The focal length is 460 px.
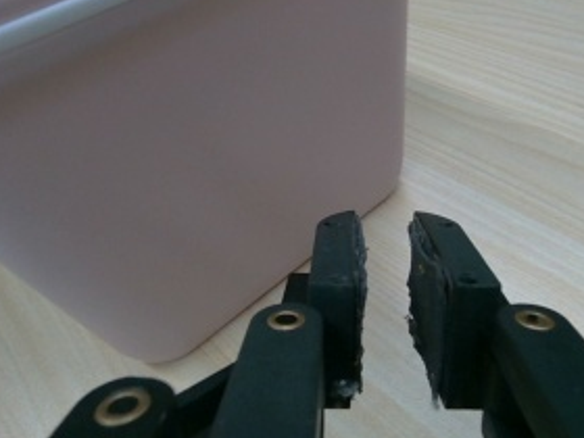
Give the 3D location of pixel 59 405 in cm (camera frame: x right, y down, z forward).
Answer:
(-8.6, 7.0, 17.9)

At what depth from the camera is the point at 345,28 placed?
13.9 centimetres

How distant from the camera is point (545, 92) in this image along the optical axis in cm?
24.1

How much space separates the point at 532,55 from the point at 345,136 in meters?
0.173

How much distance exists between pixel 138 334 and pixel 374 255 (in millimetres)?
97

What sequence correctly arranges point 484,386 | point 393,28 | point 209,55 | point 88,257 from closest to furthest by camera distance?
1. point 484,386
2. point 209,55
3. point 88,257
4. point 393,28

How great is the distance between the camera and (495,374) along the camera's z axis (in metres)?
0.071

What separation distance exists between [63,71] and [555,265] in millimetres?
179

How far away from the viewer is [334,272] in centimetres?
8.1

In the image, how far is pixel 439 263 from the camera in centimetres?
8.1

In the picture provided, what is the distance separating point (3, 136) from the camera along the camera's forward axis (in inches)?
3.43

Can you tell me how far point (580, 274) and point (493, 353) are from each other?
0.129 m

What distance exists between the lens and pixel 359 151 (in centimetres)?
18.2

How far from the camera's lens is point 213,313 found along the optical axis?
0.584ft

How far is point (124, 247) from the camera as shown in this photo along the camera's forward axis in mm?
139

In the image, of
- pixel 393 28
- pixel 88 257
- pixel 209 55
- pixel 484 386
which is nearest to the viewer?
pixel 484 386

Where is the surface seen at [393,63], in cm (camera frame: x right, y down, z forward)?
(3.9, -5.9, 16.9)

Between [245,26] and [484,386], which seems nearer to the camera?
[484,386]

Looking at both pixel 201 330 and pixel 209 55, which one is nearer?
pixel 209 55

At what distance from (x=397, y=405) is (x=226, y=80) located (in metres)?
0.119

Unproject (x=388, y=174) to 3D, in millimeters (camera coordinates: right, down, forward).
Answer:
(45, -20, 203)

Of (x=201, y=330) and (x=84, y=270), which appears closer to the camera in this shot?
(x=84, y=270)

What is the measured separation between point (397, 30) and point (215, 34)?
8.9 cm
